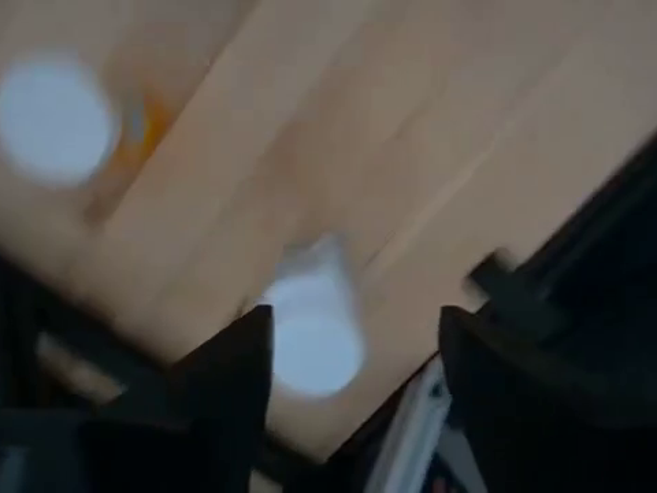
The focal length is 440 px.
From the lens, the surface at <609, 60> is about 23.6 centimetres away.
The distance from the camera to the surface at <58, 37> is 23.1 centimetres.
Looking at the surface at <48, 99> and the surface at <289, 470>, the camera sits closer to the surface at <48, 99>.
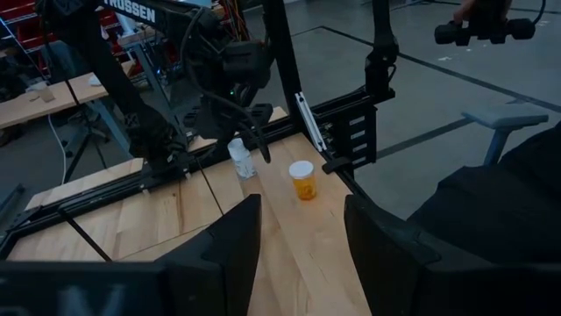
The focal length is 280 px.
From the lens, the surface at <447, 104> is about 222.4 centimetres away.
The distance from the camera to the surface at <173, 22> is 44.2 centimetres.
Looking at the surface at <464, 49> and the surface at <149, 190>, the camera sits closer to the surface at <149, 190>.
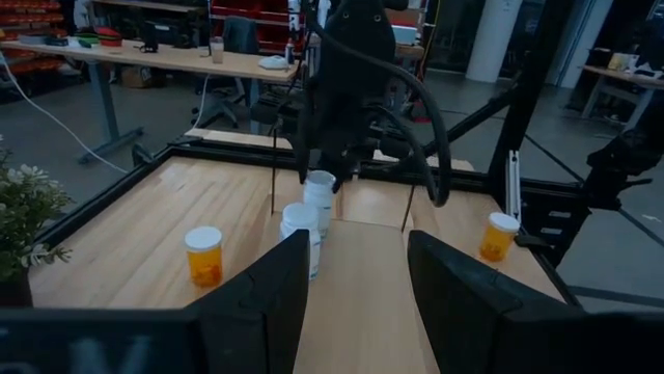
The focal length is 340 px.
From the lens, the surface at <174, 61> is about 220.1 centimetres away.
The distance from the camera to the surface at <566, 86> is 536.8 centimetres.
Looking at the surface at <160, 31> and the surface at <625, 71>, the camera sits closer to the surface at <160, 31>.
